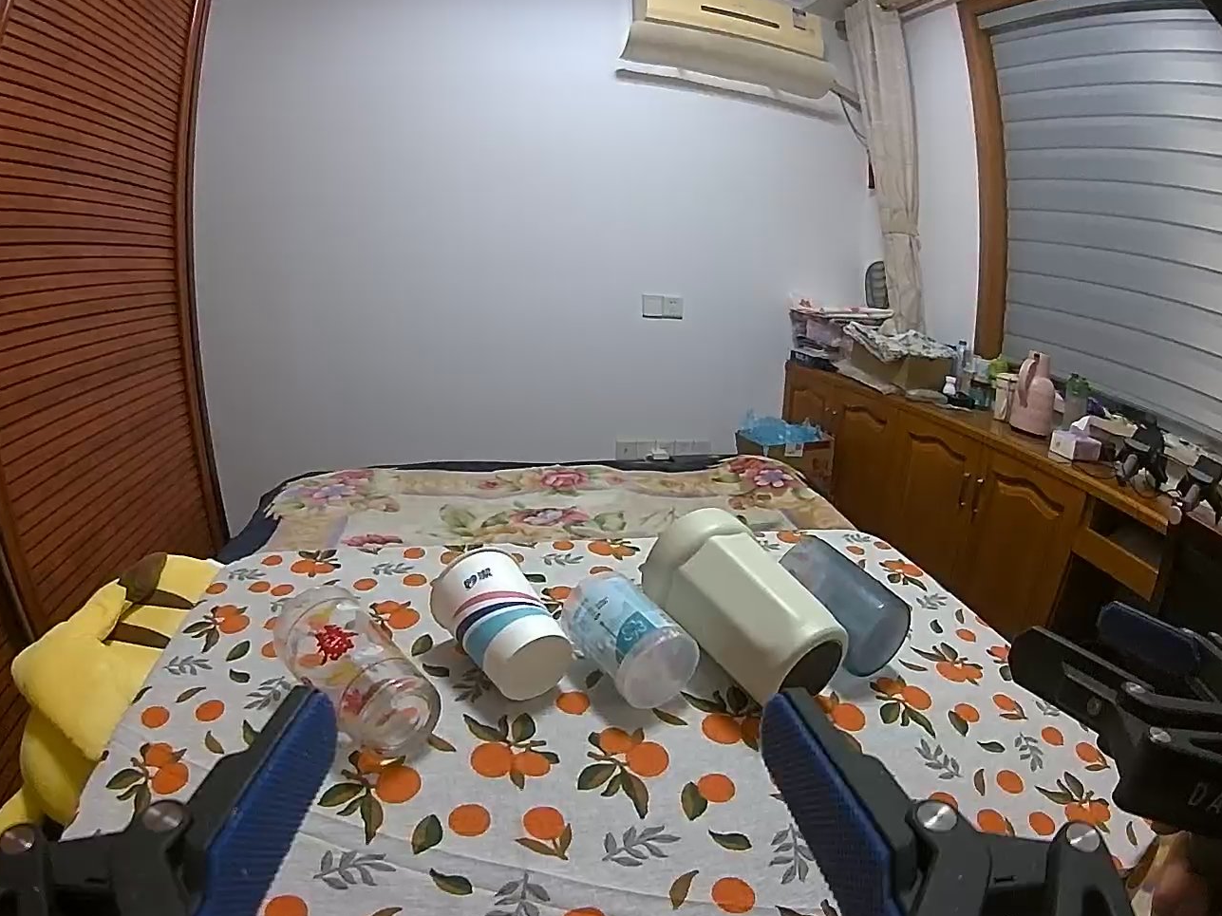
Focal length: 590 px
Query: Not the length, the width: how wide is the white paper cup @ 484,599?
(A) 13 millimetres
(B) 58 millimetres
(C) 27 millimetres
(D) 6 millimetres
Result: B
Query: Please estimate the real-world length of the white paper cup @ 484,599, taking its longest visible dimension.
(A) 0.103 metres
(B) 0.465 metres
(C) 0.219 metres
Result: A
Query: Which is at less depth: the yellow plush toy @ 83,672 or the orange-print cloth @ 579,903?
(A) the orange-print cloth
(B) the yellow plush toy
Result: A
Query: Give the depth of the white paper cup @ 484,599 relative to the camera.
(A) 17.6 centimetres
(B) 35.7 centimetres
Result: B
